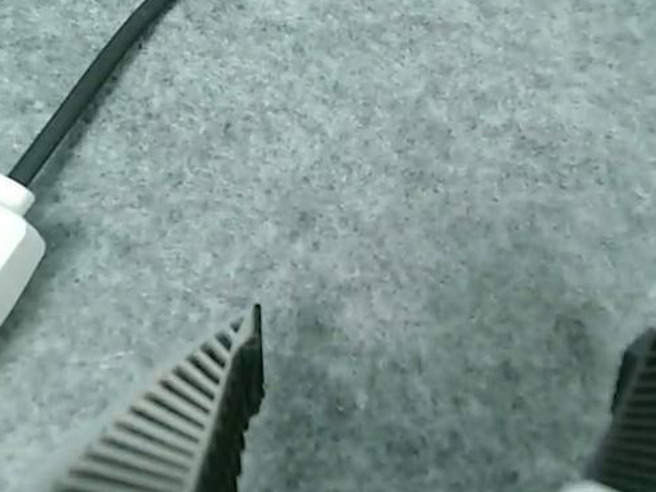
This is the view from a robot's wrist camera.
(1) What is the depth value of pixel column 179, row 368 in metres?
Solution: ~0.102 m
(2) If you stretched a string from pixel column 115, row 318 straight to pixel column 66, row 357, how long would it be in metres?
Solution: ~0.014 m
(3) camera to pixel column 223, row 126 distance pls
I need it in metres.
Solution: ~0.169 m
